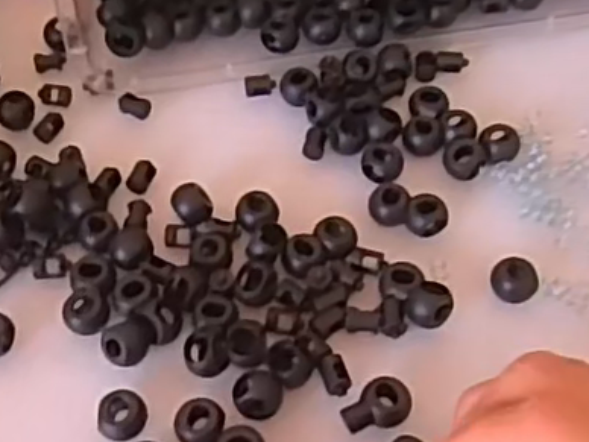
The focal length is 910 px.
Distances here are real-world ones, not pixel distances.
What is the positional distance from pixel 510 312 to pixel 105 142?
18.7 cm

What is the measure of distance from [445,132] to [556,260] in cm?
7.5

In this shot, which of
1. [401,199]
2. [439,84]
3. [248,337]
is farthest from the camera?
[439,84]

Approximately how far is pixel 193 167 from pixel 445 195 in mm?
109

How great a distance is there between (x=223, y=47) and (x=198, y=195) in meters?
0.092

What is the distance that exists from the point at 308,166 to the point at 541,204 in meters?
0.098

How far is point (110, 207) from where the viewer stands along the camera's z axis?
375 mm

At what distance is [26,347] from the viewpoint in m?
0.343

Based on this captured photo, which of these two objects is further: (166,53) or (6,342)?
(166,53)

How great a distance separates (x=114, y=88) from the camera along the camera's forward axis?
0.421 metres

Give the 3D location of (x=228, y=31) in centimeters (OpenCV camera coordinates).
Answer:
(-3.1, -9.0, 43.1)

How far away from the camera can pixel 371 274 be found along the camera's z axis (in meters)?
0.356

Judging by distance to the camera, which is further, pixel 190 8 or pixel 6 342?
pixel 190 8

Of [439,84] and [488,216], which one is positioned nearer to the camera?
[488,216]

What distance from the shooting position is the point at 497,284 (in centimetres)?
34.9

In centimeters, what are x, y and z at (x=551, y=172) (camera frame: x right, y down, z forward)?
(10.8, -2.0, 38.5)

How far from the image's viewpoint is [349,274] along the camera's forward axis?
1.160 ft

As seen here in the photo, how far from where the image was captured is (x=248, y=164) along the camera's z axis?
15.59 inches

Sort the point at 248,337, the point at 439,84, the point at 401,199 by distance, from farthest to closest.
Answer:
1. the point at 439,84
2. the point at 401,199
3. the point at 248,337

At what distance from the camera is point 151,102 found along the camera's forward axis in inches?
16.32

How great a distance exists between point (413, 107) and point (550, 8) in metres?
0.092

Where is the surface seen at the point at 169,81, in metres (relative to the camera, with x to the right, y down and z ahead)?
(-0.058, -0.065, 0.421)

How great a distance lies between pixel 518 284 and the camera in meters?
0.348
